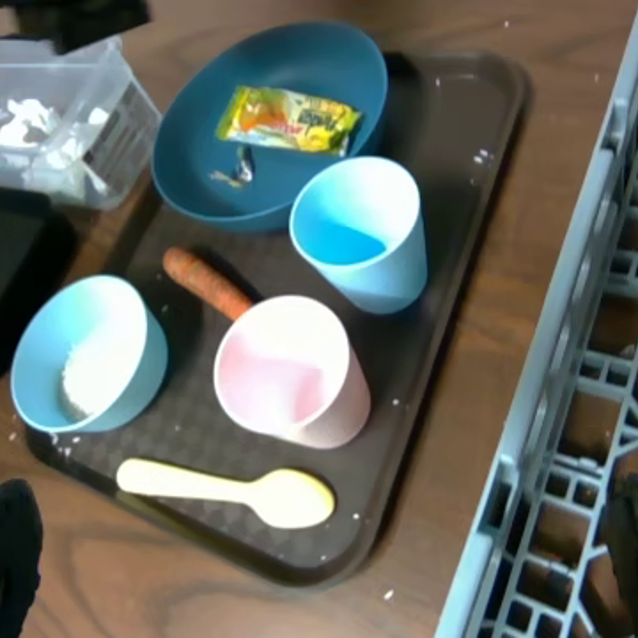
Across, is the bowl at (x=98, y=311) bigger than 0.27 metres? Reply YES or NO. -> NO
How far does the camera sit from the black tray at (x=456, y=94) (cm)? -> 44.8 centimetres
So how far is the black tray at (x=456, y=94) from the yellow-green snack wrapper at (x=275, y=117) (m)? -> 0.145 metres
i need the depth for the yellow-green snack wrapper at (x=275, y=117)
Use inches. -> 18.6 inches
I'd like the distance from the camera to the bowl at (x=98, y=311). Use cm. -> 44.8 centimetres
